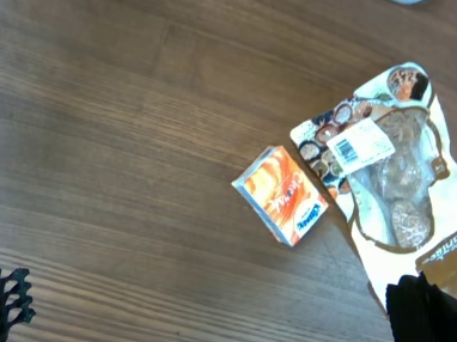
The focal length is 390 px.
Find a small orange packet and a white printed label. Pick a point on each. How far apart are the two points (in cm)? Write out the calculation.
Small orange packet: pixel (287, 201), depth ≈ 32.9 cm
White printed label: pixel (361, 146), depth ≈ 35.2 cm
Difference across the image ≈ 8.7 cm
Depth difference = 35.2 - 32.9 = 2.3 cm
Straight-line distance = √(difference across the image² + depth difference²) = √(8.7² + 2.3²) = 9.0 cm
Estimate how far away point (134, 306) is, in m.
0.327
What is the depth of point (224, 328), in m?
0.346
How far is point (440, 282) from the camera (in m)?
0.395
